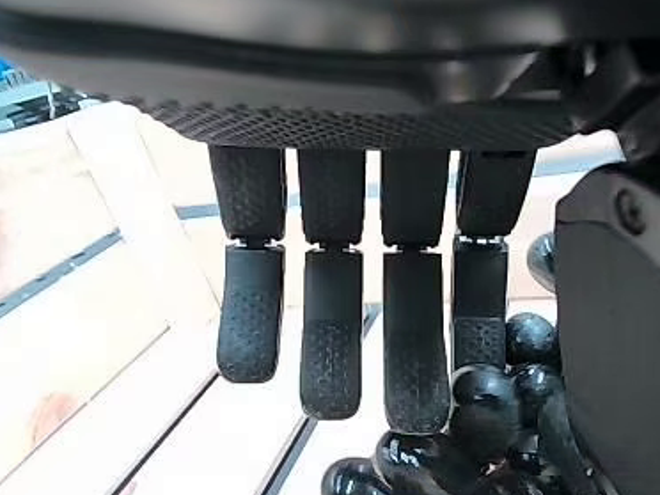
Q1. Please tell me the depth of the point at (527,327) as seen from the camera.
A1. About 164 mm

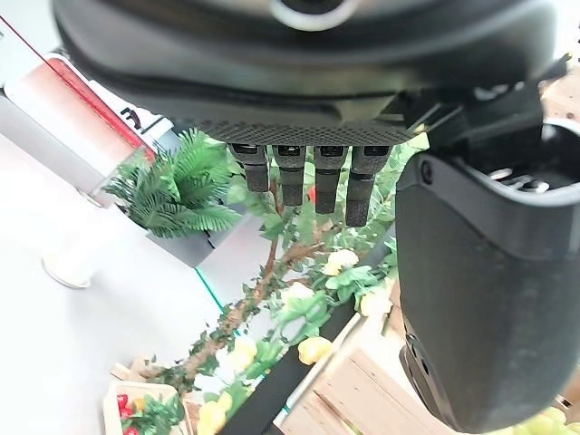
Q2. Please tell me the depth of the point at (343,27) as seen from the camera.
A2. About 43 mm

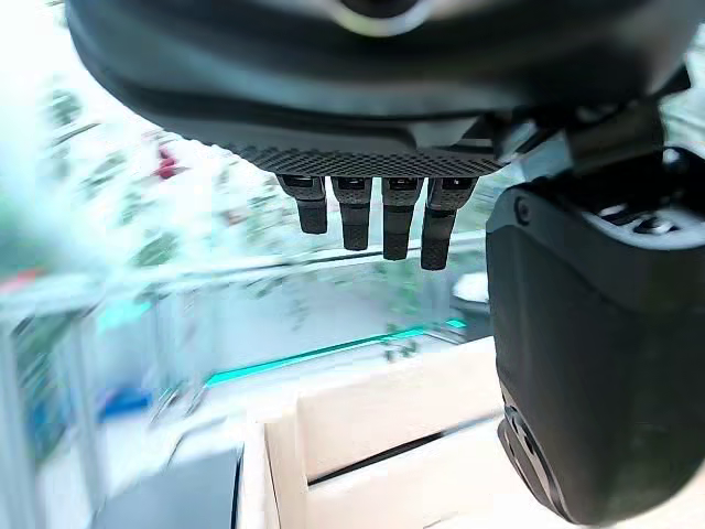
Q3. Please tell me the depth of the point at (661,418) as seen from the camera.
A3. About 62 mm

